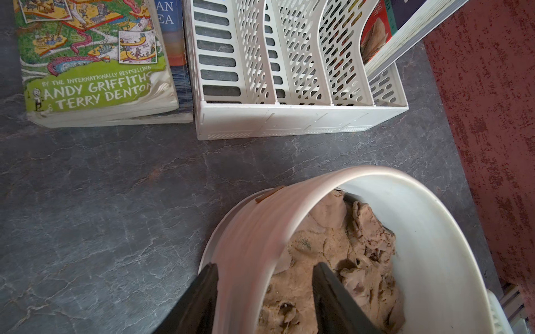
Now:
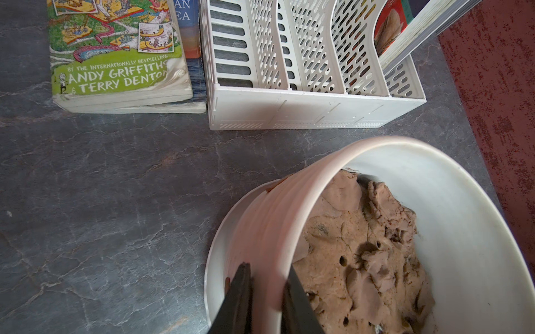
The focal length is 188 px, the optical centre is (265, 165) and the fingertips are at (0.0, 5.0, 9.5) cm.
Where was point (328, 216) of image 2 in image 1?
[312, 232]
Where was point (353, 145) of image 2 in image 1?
[341, 172]
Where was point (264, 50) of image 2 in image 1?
[252, 56]
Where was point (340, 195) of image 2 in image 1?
[326, 212]
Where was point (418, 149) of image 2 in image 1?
[400, 180]
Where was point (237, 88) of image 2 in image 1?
[224, 105]
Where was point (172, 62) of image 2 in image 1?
[156, 76]
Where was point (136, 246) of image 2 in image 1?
[125, 262]
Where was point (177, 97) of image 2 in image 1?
[162, 109]
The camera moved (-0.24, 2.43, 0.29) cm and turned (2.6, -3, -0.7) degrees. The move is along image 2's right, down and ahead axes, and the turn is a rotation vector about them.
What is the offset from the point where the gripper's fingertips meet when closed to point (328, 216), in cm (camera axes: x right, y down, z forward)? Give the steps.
In image 1: (312, 232)
Lens distortion: small, but non-square pixels can throw off triangulation
Depth ≈ 16.9 cm
Right of the camera ≈ 5.7 cm
Down from the camera ≈ 4.3 cm
From the fingertips = (right, down, depth) - fingertips = (5.7, 4.3, 16.9) - (0.0, 5.0, 9.5) = (5.7, -0.7, 7.4) cm
If I closed now, would that point be between the fingertips? no
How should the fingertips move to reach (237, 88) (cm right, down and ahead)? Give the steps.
In image 1: (224, 105)
Lens distortion: small
Without the rotation = (224, 105) rotated by (-2.6, 3, 0.7) degrees = (235, 114)
Shift in y = 114 - 88 = 26 px
Pixels from centre = 114 - 165 = -51 px
Depth = (focal length · move down - pixels from centre · move ahead) / shift = (188 · 2.43 - (-51) · 0.29) / 26 = (456.84 - (-14.79)) / 26 = 471.63 / 26 = 18.1 cm
Right of the camera ≈ -2.7 cm
Down from the camera ≈ -7.0 cm
From the fingertips = (right, down, depth) - fingertips = (-2.7, -7.0, 18.1) - (0.0, 5.0, 9.5) = (-2.7, -12.0, 8.6) cm
If I closed now, would that point be between the fingertips? no
